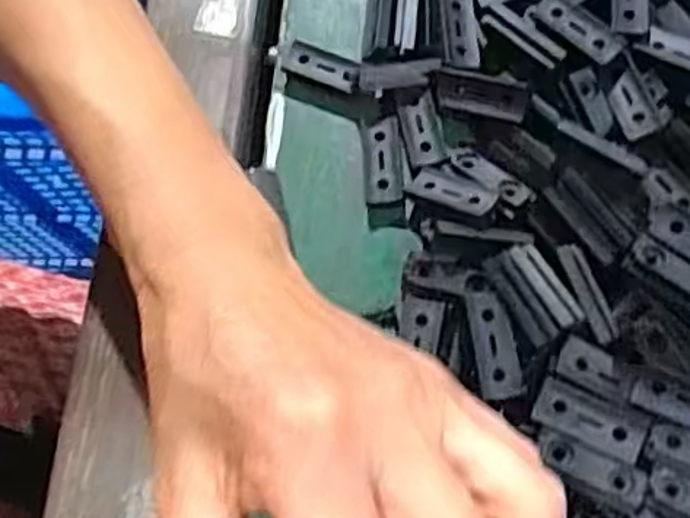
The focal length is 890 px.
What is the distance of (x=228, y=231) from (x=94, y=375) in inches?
3.45

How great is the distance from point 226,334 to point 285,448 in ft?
0.132

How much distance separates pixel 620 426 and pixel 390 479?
10.2 cm

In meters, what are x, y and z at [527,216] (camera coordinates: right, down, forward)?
(0.066, -0.016, 0.319)

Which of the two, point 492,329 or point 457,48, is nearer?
point 492,329

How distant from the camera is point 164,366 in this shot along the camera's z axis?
0.245m

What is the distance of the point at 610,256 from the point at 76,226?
63.8 centimetres

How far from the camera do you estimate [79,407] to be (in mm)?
318

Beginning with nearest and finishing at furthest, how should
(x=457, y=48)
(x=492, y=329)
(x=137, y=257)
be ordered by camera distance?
(x=137, y=257)
(x=492, y=329)
(x=457, y=48)

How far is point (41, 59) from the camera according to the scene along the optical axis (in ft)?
0.954

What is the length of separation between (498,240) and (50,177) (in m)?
0.540

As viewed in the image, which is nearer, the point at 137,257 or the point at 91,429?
the point at 137,257

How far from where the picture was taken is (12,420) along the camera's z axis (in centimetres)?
43.6

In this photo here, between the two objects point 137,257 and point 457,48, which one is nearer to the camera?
point 137,257

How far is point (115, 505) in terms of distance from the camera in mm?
306

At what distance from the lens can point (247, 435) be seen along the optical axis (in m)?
0.217

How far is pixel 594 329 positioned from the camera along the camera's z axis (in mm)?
295

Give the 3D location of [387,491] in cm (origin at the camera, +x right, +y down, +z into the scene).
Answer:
(1.0, 5.4, 21.8)

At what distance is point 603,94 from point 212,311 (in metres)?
0.166

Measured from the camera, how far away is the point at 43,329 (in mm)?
498

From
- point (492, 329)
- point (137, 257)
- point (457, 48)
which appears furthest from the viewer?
point (457, 48)

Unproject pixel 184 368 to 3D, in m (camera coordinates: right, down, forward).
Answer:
(-0.042, 0.028, 0.239)

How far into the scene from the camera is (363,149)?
0.341m
